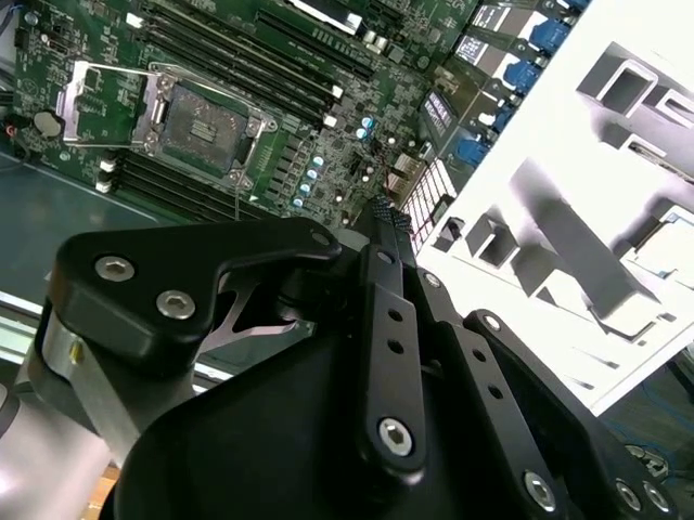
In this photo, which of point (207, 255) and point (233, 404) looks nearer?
point (233, 404)

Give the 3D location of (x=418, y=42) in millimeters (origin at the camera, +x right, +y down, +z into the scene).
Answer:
(51, -152, 301)

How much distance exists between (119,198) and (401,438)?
1.246ft

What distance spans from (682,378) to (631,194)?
1010 mm

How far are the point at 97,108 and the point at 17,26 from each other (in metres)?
0.073

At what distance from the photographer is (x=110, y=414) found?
6.9 cm

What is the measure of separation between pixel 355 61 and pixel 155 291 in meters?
0.279

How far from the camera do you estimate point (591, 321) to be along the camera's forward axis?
456 millimetres

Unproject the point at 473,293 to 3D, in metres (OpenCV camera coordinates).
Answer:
(0.131, 0.036, 0.441)

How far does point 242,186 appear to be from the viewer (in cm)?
36.4

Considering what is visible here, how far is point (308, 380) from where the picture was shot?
76mm

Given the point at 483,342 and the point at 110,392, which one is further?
the point at 483,342

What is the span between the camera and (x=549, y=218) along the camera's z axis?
1.244 feet

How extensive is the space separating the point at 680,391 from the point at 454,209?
6.541 ft

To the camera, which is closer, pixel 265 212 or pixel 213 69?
pixel 213 69

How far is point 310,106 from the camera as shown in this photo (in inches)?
12.79

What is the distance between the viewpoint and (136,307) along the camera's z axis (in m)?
0.070

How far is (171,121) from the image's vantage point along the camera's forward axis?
335mm

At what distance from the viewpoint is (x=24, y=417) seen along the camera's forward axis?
15.52 inches

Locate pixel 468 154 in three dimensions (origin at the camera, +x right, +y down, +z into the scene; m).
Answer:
(0.063, -0.053, 0.219)

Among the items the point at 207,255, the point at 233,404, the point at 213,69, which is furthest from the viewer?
the point at 213,69

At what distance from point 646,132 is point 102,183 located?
0.442 m

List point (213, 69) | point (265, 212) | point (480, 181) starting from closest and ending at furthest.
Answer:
point (480, 181), point (213, 69), point (265, 212)
